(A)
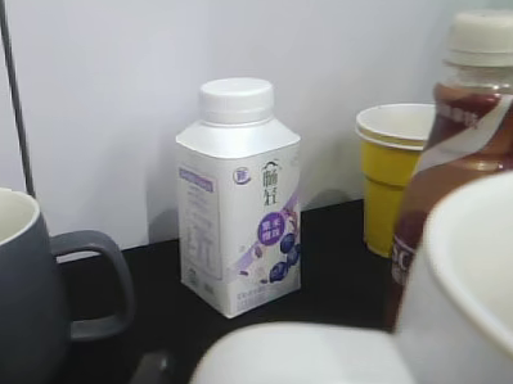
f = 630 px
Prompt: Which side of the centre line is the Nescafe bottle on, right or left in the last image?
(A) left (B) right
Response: B

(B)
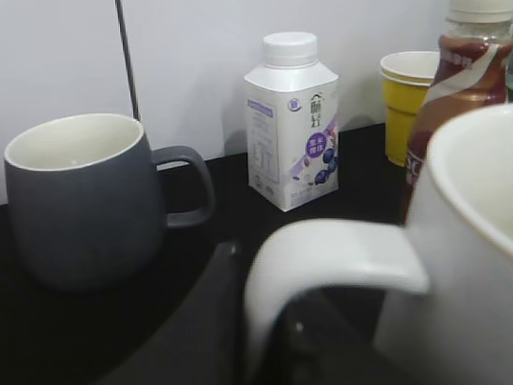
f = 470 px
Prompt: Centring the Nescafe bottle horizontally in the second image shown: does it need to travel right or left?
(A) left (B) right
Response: A

